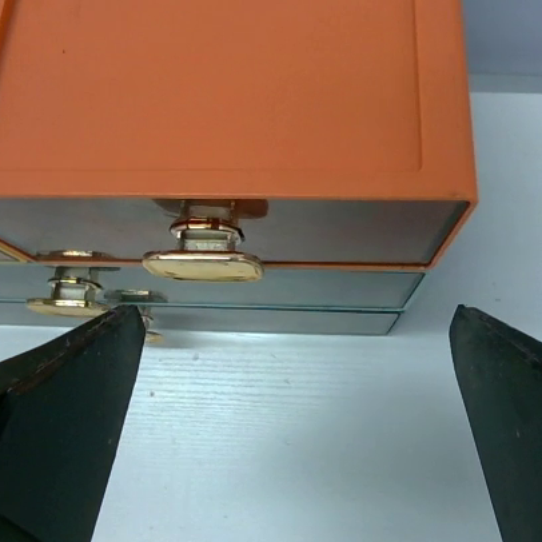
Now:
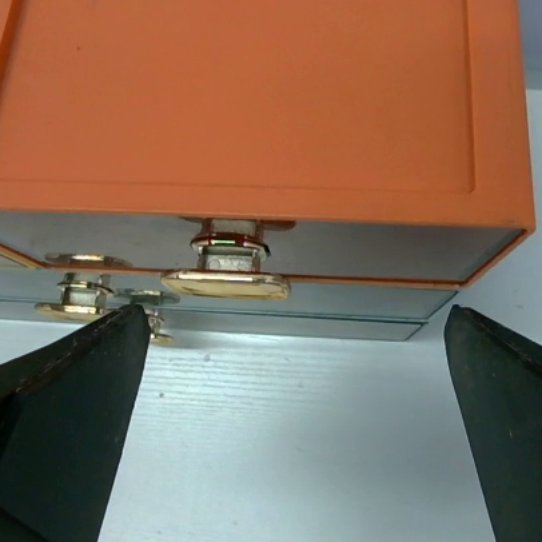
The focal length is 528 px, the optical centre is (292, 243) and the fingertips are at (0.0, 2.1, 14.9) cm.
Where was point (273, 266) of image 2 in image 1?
[247, 250]
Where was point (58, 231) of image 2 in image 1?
[47, 223]
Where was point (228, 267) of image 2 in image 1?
[204, 249]
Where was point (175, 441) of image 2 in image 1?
[165, 438]
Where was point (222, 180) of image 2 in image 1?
[197, 167]
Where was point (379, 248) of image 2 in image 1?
[345, 229]
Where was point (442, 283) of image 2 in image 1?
[408, 266]
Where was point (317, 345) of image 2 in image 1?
[302, 341]
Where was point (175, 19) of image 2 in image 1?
[153, 24]
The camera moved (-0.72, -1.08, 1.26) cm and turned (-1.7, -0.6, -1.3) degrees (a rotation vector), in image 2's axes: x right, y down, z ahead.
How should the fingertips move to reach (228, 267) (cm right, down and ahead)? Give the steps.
Same point in image 1: (204, 249)
Lens distortion: small
Without the rotation = (204, 249) rotated by (1.7, 0.6, 1.3) degrees = (210, 231)
Shift in y = 231 - 267 = -36 px
Pixels from centre = 231 - 243 = -12 px
Depth = (focal length × move down - pixels from centre × move ahead) / shift = (528 × (-1.08) - (-12) × 1.26) / (-36) = (-570.24 - (-15.12)) / (-36) = -555.12 / (-36) = 15.4 cm
Right of the camera = (x - centre x) × depth / focal length = (228 - 292) × 15.4 / 528 = -1.9 cm
Down from the camera = (y - centre y) × depth / focal length = (267 - 243) × 15.4 / 528 = 0.7 cm
Offset = (right, down, depth) - fingertips = (-1.9, 0.7, 15.4) - (0.0, 2.1, 14.9) = (-1.9, -1.4, 0.5) cm
Is that point where the fingertips would close? maybe
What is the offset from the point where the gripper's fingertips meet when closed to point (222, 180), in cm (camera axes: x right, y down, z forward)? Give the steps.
Same point in image 1: (197, 167)
Lens distortion: small
Without the rotation = (197, 167) rotated by (1.7, 0.6, 1.3) degrees = (204, 149)
Shift in y = 149 - 180 = -31 px
Pixels from centre = 149 - 243 = -94 px
Depth = (focal length × move down - pixels from centre × move ahead) / shift = (528 × (-1.08) - (-94) × 1.26) / (-31) = (-570.24 - (-118.44)) / (-31) = -451.8 / (-31) = 14.6 cm
Right of the camera = (x - centre x) × depth / focal length = (222 - 292) × 14.6 / 528 = -1.9 cm
Down from the camera = (y - centre y) × depth / focal length = (180 - 243) × 14.6 / 528 = -1.7 cm
Offset = (right, down, depth) - fingertips = (-1.9, -1.7, 14.6) - (0.0, 2.1, 14.9) = (-1.9, -3.8, -0.3) cm
Is that point where the fingertips would close? no
